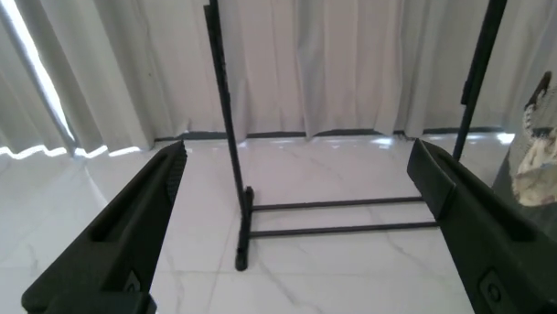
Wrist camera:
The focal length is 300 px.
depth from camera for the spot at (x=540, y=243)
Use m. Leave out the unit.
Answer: 0.128
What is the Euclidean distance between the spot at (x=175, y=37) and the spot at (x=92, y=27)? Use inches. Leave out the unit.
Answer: 13.6
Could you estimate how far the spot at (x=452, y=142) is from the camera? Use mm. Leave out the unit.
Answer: 1531
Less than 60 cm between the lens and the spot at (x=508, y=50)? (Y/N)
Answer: N
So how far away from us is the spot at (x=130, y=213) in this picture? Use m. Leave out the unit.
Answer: 0.147
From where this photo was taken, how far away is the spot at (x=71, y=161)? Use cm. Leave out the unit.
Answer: 153.7
